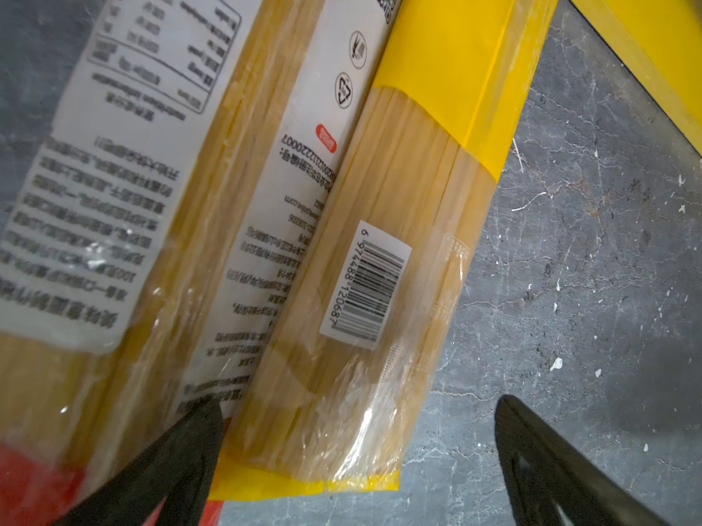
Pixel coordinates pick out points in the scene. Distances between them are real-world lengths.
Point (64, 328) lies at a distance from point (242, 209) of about 5.0 cm.
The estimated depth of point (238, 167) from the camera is 8.7 cm.
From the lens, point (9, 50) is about 9.1 cm away.
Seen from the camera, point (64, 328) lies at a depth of 7.5 cm.
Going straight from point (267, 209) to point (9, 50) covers 9.1 cm.
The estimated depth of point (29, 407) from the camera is 7.6 cm.
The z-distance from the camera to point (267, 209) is 9.2 cm.
